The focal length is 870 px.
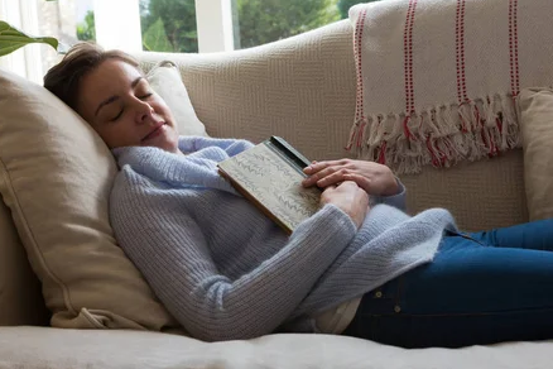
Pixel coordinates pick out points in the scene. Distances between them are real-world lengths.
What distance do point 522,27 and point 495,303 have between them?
794mm

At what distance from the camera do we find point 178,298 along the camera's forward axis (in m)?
1.32

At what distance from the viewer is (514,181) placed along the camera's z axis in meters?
1.84

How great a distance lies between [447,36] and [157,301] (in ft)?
3.00

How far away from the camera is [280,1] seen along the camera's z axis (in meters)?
2.92

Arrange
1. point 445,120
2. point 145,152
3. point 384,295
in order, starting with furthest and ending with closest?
point 445,120
point 145,152
point 384,295

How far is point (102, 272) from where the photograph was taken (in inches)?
53.9

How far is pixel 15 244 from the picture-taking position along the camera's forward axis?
1.44m

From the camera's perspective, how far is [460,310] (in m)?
1.28

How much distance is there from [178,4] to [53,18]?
0.55m

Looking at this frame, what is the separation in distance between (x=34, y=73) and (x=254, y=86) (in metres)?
1.56

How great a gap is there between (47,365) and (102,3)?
7.18ft

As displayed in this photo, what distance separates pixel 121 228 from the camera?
1428 mm

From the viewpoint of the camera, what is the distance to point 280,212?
1.50m

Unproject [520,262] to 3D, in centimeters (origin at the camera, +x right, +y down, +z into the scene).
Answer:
(36, 12, 128)

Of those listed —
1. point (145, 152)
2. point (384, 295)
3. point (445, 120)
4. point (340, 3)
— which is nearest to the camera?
point (384, 295)

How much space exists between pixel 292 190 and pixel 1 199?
494mm

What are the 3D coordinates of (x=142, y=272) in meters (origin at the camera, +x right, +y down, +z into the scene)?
(-0.21, 0.14, 1.40)

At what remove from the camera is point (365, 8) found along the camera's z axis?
2.02 metres

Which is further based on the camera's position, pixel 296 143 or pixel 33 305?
pixel 296 143

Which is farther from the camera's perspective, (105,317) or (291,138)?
(291,138)

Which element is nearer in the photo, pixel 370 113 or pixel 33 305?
pixel 33 305

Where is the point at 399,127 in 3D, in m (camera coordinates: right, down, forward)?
(0.27, -0.12, 1.89)
